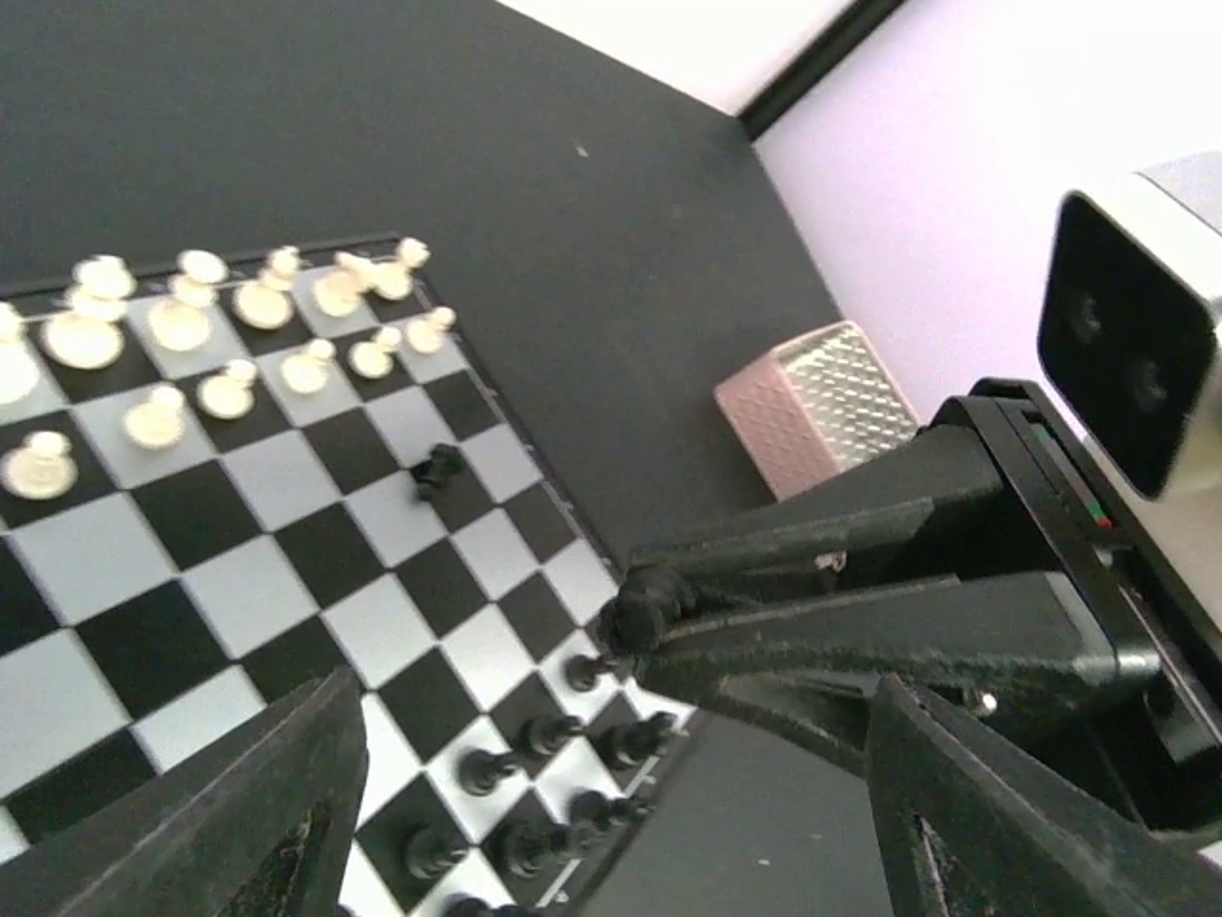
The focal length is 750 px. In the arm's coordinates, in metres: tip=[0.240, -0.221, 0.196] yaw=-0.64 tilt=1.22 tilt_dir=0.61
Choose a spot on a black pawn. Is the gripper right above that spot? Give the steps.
Black pawn: pixel (482, 772)
Spot straight below the gripper: (210, 877)
Error right in the picture ≈ 0.075 m
Error up in the picture ≈ 0.040 m
Picture right, in the arm's axes = (cos(yaw), sin(yaw)) = (cos(-0.64), sin(-0.64)) = (0.802, -0.597)
Picture up, in the arm's axes = (-sin(yaw), cos(yaw)) = (0.597, 0.802)
Move = error right · picture right + error up · picture up = 0.075 · (0.802, -0.597) + 0.040 · (0.597, 0.802) = (0.084, -0.013) m
New position = tip + move = (0.240, -0.221) + (0.084, -0.013) = (0.324, -0.234) m
Length of the move = √(0.084² + (-0.013)²) = 0.085 m
Lined up (within 0.02 m)? 0.085 ≥ 0.02, so no
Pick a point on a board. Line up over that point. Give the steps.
Board: pixel (249, 558)
Spot straight below the gripper: (210, 877)
Error right in the picture ≈ -0.018 m, after correcting for the viewing angle (in raw pixels, the point is right of the landing spot)
Error up in the picture ≈ 0.091 m
Picture right, in the arm's axes = (cos(yaw), sin(yaw)) = (cos(-0.64), sin(-0.64)) = (0.802, -0.597)
Picture up, in the arm's axes = (-sin(yaw), cos(yaw)) = (0.597, 0.802)
Move = error right · picture right + error up · picture up = -0.018 · (0.802, -0.597) + 0.091 · (0.597, 0.802) = (0.040, 0.084) m
New position = tip + move = (0.240, -0.221) + (0.040, 0.084) = (0.280, -0.137) m
Length of the move = √(0.040² + 0.084²) = 0.093 m
Already lined up (within 0.02 m)? 0.093 ≥ 0.02, so no
